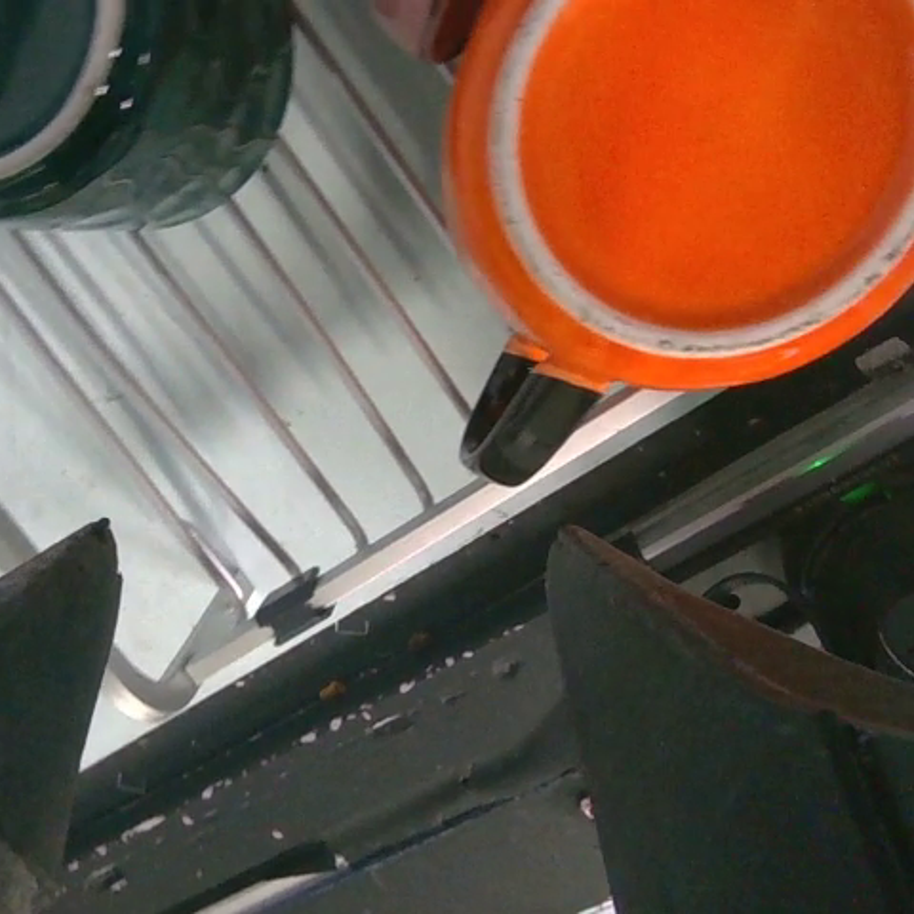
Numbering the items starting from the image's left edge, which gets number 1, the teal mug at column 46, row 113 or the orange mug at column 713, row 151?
the teal mug
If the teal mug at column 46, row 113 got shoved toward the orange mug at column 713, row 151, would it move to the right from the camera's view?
yes
